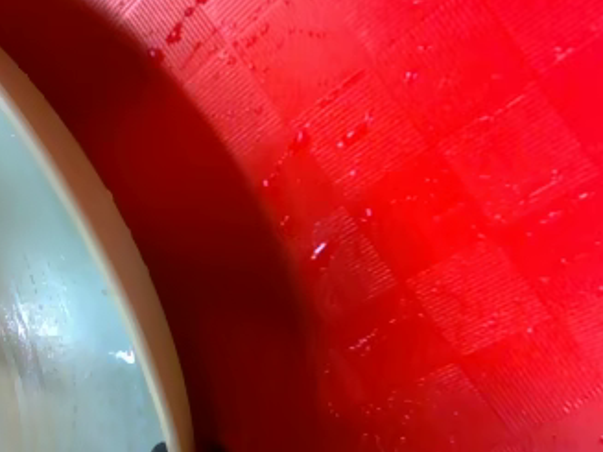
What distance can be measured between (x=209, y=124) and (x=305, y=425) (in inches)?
1.82

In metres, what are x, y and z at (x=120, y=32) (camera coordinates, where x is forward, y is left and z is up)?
(0.079, 0.025, 0.026)

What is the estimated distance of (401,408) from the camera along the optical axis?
0.086 meters

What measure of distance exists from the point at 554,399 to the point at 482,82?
0.132ft

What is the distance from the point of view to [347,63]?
75 mm

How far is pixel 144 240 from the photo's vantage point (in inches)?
3.39

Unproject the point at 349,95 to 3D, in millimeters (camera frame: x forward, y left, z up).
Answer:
(76, -5, 16)

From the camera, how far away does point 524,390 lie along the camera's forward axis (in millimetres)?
81

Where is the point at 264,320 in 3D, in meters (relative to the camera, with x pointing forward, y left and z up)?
(0.087, 0.006, -0.014)

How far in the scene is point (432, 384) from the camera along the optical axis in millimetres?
84

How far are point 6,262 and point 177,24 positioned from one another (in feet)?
0.148

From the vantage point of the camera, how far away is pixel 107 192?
8.4 cm

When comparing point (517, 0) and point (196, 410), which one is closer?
point (517, 0)

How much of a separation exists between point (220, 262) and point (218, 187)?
0.036 feet

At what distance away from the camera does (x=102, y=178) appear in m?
0.085

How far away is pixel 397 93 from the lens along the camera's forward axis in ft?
0.244

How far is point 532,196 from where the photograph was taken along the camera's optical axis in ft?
0.244

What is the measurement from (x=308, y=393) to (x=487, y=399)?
2.4cm
